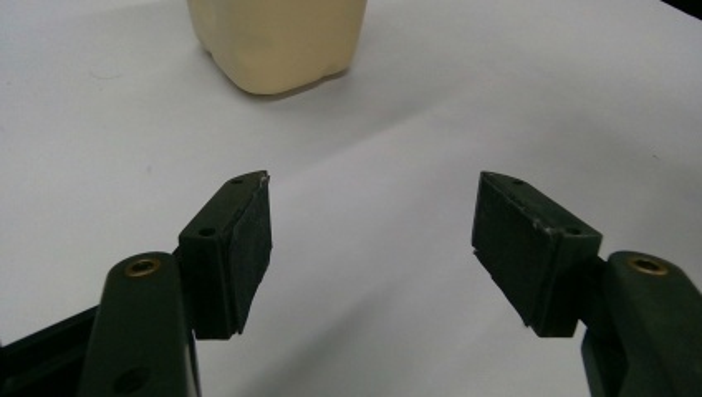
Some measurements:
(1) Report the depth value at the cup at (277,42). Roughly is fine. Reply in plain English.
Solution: 18 cm from the camera.
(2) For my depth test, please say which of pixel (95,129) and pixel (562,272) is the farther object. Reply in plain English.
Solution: That's pixel (95,129).
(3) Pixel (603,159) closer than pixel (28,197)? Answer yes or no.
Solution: No
